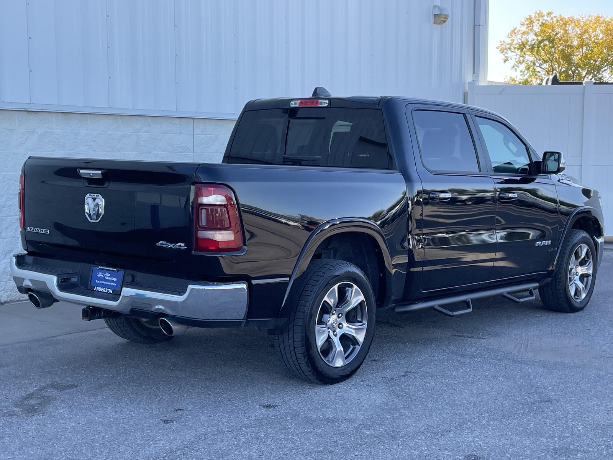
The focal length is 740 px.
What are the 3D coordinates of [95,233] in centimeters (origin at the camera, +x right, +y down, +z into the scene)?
(-129, 2, 452)

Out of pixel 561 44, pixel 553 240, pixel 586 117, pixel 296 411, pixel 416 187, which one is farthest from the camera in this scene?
pixel 561 44

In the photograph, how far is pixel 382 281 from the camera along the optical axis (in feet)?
17.3

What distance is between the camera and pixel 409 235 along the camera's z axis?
5.29 m

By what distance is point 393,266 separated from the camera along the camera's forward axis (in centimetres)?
521

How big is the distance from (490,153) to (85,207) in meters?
3.41

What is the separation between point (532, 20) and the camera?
61.9m

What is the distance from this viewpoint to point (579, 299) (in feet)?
23.9

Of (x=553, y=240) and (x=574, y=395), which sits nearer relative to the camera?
(x=574, y=395)

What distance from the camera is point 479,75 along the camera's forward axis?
14.3m

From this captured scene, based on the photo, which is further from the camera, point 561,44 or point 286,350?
point 561,44

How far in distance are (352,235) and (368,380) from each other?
39.0 inches

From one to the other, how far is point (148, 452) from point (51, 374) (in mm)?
1683

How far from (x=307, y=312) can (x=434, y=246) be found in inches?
54.7

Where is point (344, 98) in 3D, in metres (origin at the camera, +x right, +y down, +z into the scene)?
(0.29, -0.99, 5.60)

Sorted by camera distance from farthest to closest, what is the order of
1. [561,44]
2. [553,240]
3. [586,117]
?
[561,44], [586,117], [553,240]

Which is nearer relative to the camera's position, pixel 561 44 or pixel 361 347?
pixel 361 347

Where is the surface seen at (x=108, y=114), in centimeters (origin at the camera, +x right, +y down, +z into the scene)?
(-214, -125, 798)

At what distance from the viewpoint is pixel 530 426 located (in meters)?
4.11

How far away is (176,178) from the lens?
13.6 ft

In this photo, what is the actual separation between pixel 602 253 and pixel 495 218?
2.18 meters

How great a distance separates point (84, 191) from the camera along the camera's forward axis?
14.9 feet

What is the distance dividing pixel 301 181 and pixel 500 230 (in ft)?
7.47
